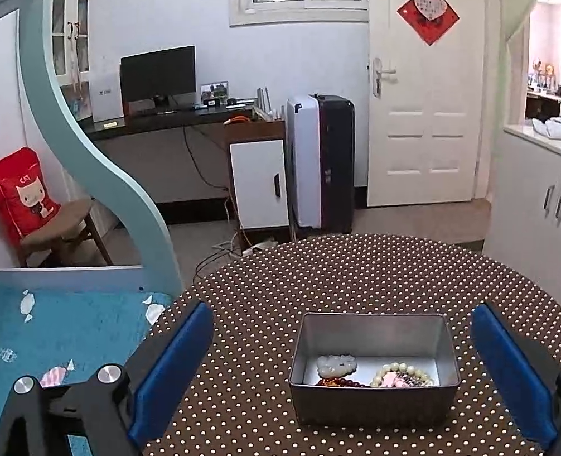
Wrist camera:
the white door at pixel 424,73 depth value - 6.2 ft
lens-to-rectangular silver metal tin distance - 1.1 ft
